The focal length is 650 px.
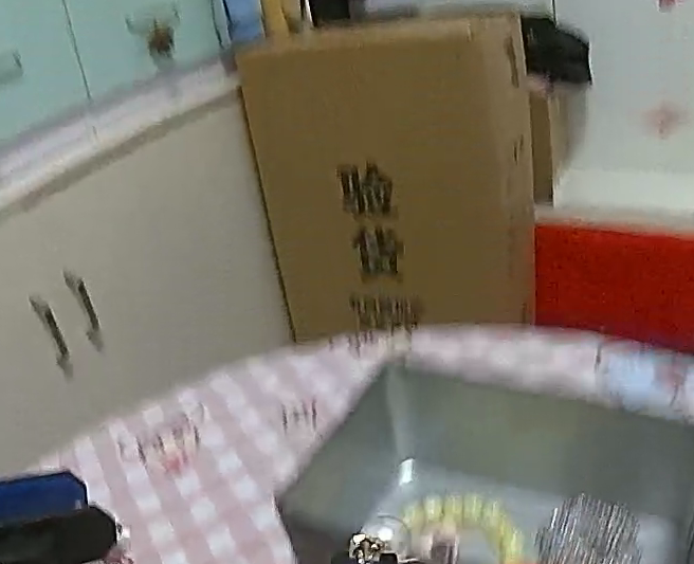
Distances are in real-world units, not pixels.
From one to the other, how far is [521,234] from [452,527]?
3.360ft

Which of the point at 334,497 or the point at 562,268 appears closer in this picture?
the point at 334,497

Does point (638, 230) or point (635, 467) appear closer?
point (635, 467)

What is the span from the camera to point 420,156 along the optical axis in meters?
1.060

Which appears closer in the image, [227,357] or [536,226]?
[227,357]

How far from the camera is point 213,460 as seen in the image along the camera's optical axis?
0.340 metres

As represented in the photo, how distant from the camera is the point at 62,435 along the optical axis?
849mm

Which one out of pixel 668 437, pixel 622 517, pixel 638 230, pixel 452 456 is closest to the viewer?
pixel 668 437

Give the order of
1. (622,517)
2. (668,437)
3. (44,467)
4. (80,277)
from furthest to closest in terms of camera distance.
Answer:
(80,277) → (44,467) → (622,517) → (668,437)

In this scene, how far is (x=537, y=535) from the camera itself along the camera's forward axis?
25.6 centimetres

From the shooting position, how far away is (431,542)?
0.263 m

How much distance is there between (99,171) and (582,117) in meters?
1.200

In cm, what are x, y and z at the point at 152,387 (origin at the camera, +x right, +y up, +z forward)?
(-31.5, -16.4, 101.8)

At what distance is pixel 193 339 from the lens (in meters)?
1.107

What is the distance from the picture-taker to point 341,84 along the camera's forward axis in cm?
104.5

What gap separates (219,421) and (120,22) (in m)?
0.892

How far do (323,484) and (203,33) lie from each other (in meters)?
1.142

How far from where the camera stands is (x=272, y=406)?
1.227ft

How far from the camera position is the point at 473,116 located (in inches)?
38.95

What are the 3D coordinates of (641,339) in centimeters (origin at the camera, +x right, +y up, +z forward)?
(68.1, -11.1, 140.7)

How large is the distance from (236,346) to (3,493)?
105.0cm

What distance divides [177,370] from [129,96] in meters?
0.483

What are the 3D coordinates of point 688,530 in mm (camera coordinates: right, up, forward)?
(144, -98, 233)
